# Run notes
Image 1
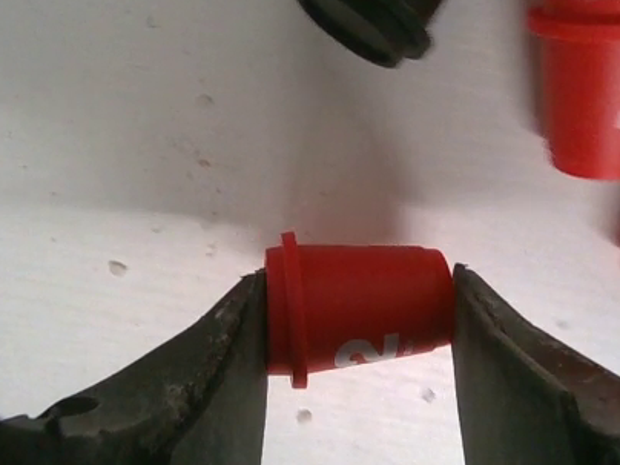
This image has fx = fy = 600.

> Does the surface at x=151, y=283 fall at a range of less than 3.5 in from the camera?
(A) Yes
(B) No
B
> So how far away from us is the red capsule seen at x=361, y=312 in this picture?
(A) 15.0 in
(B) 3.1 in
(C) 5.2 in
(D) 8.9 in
C
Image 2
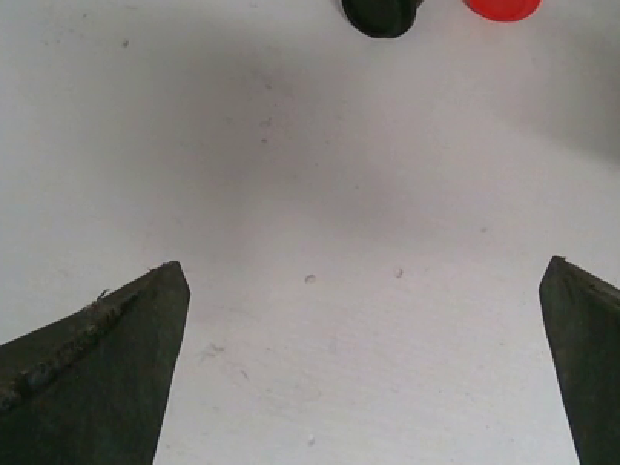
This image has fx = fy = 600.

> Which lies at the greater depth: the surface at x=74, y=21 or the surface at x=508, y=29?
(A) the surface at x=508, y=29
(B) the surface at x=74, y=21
A
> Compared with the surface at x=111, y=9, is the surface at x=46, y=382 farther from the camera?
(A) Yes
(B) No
B
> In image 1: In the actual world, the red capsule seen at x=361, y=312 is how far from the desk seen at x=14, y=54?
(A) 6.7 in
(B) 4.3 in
B
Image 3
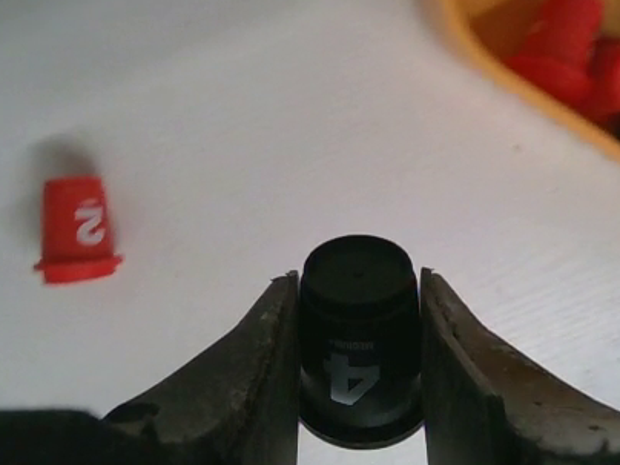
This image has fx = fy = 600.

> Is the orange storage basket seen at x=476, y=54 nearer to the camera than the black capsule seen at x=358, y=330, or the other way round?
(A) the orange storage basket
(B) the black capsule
B
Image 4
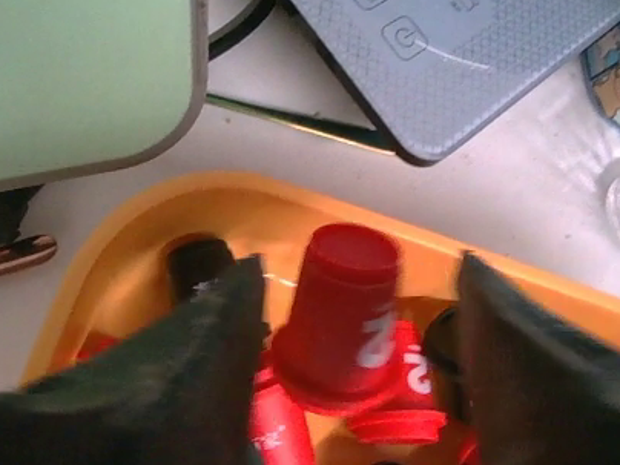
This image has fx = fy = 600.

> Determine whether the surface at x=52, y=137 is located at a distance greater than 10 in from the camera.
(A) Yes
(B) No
B
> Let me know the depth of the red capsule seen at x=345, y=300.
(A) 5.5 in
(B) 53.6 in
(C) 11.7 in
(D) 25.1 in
A
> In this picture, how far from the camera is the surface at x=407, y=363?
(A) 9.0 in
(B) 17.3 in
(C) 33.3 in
A
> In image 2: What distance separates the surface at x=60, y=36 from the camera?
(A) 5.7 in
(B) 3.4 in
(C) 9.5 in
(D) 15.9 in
C
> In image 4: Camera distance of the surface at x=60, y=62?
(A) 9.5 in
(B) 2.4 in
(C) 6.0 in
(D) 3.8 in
C
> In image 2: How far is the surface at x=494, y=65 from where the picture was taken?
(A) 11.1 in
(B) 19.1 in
A
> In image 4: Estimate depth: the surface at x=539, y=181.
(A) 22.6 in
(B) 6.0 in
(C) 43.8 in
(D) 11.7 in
D
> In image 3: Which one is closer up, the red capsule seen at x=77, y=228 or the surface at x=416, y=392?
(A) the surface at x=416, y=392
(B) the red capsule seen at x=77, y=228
A
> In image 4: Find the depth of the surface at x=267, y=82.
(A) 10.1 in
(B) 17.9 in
A
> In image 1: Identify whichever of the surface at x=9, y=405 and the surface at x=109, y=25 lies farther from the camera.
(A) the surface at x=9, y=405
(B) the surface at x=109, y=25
A
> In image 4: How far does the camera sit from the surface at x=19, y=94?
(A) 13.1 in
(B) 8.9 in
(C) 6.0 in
C
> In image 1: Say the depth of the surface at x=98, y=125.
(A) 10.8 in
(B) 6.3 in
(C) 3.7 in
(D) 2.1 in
B
